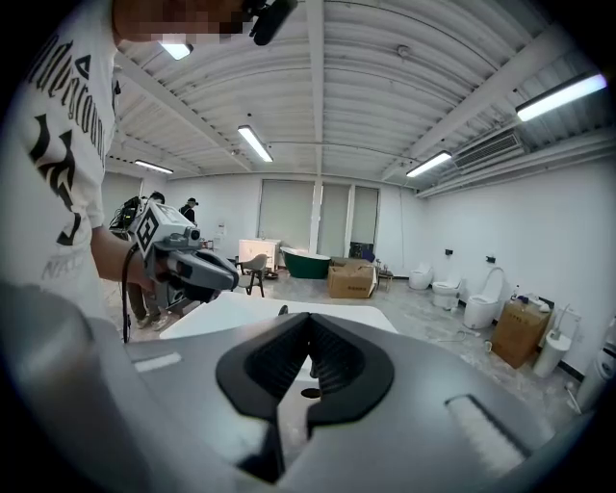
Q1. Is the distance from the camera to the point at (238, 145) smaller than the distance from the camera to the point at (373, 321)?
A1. no

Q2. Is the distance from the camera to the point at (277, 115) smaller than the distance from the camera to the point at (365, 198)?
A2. yes

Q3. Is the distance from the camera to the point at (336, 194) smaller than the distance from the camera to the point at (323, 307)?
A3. no

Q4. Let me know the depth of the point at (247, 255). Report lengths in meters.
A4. It's roughly 3.71 metres from the lens.

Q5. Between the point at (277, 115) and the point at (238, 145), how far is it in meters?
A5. I get 1.44 metres.

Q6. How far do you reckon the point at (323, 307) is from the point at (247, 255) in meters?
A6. ~3.07 metres

